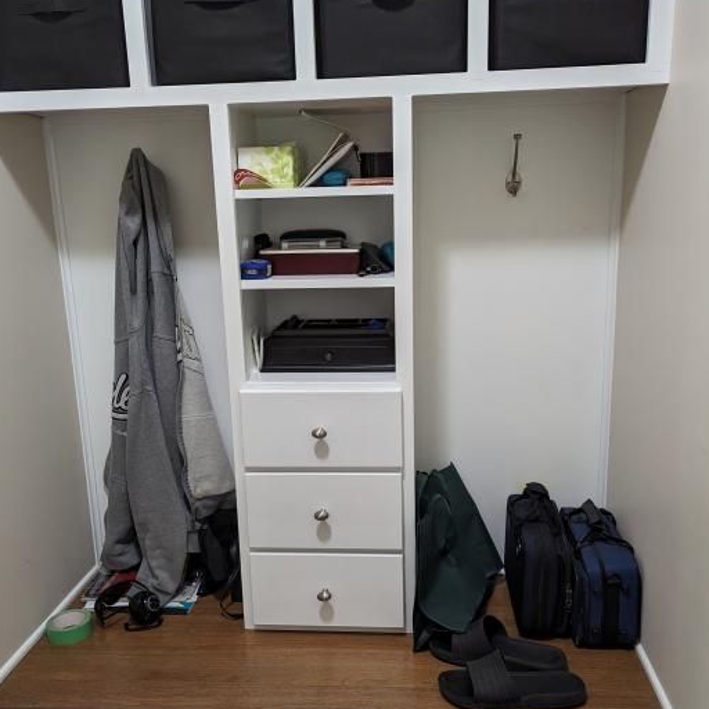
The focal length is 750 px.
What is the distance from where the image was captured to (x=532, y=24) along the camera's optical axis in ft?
5.55

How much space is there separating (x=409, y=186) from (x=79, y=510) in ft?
4.64

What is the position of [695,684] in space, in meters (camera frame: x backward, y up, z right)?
(-1.52, -0.68, 0.70)

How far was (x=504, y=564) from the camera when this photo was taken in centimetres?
224

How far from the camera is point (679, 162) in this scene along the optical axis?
1614 mm

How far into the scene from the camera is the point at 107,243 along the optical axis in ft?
7.31

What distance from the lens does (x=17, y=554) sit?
192 centimetres

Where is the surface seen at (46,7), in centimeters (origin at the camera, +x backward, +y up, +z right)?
(-175, 81, -72)

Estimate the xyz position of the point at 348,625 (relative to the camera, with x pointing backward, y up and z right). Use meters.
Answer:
(-2.02, -0.74, -0.02)

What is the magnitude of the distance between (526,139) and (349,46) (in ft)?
2.05

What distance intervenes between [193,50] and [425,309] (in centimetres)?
94

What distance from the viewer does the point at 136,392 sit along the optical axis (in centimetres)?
210

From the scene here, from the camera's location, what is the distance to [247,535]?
2.01m

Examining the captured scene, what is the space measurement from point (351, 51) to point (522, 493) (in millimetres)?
1319

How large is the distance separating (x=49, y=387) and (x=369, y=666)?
1175 millimetres

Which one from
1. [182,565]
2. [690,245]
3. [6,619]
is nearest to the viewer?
[690,245]

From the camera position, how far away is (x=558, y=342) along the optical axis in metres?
2.20

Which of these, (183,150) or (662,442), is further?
(183,150)

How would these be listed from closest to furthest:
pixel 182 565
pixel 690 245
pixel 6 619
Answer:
pixel 690 245 → pixel 6 619 → pixel 182 565

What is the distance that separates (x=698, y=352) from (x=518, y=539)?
78 centimetres

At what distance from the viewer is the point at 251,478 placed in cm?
198

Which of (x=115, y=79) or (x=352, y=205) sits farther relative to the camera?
(x=352, y=205)

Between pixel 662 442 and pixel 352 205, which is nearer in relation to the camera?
pixel 662 442
